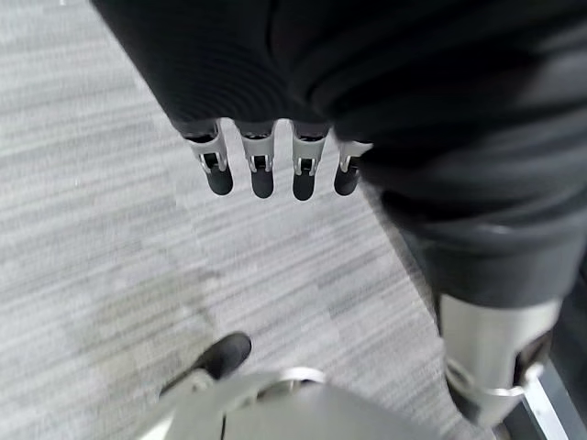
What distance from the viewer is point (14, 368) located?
1.565ft

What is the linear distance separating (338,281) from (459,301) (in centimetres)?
59.9

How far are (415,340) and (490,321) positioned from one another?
2.250 ft

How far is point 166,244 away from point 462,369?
60.1 cm

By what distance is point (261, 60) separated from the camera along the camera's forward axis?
62mm

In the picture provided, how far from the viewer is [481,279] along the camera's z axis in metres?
0.072

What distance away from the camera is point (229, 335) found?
57.7 centimetres

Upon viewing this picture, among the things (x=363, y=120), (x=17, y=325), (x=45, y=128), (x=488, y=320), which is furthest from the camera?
(x=45, y=128)

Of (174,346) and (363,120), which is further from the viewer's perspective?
(174,346)

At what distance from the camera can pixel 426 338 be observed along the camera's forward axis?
693 millimetres

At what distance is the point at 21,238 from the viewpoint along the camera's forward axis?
20.79 inches

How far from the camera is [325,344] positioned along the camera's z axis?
0.627 meters

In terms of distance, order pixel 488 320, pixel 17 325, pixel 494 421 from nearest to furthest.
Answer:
pixel 488 320, pixel 494 421, pixel 17 325

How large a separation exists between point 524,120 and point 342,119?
0.032 m

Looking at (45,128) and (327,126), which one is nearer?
(327,126)

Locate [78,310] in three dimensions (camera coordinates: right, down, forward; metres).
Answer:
(-0.411, 0.138, 0.525)

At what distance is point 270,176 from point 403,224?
0.432 feet

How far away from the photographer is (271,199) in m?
0.682

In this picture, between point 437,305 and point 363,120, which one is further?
point 437,305

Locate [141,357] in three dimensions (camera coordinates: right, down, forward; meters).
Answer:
(-0.298, 0.228, 0.533)

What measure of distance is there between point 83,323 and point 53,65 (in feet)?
1.897

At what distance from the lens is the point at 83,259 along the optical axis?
54.7 centimetres

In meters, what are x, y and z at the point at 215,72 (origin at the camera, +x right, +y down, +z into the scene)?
(-0.020, -0.039, 0.068)
